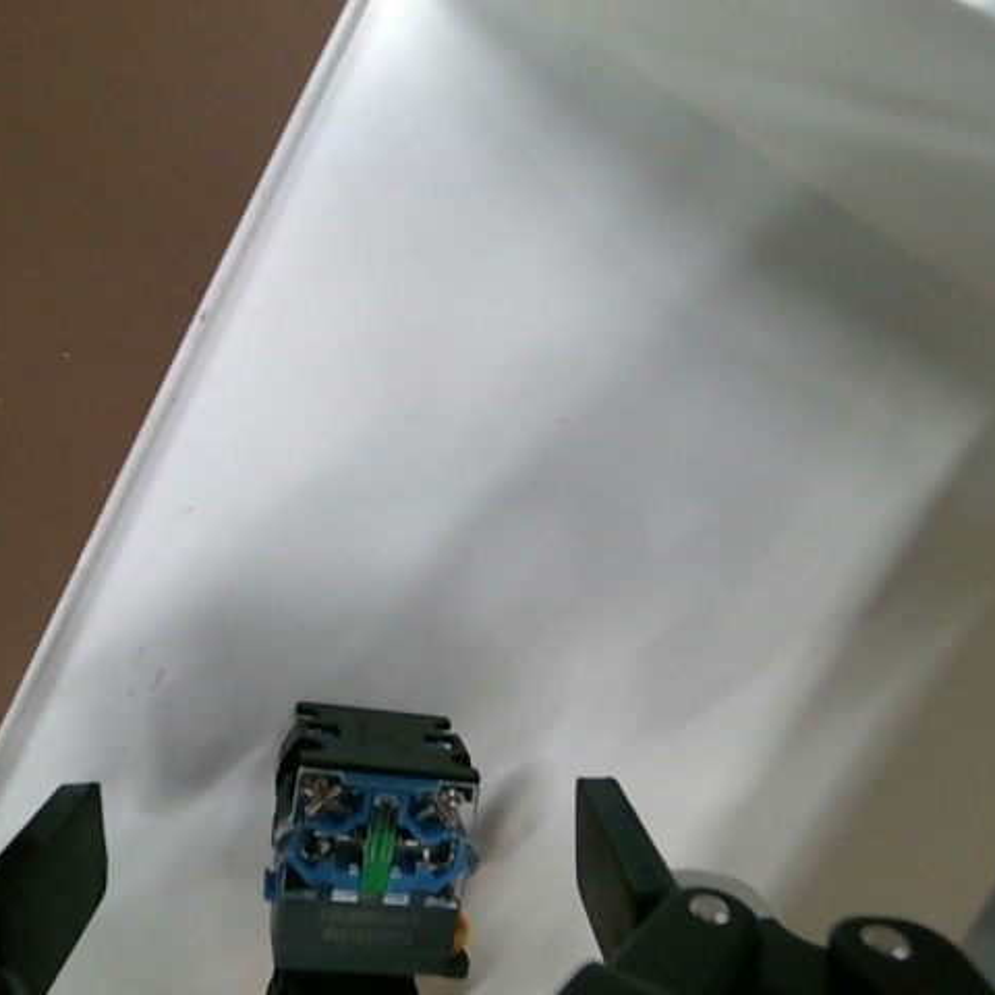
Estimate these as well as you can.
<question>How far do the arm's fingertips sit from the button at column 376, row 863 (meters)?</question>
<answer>roughly 0.023 m</answer>
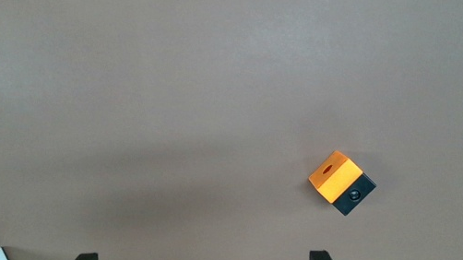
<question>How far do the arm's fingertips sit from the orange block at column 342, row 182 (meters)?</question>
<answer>roughly 0.442 m</answer>
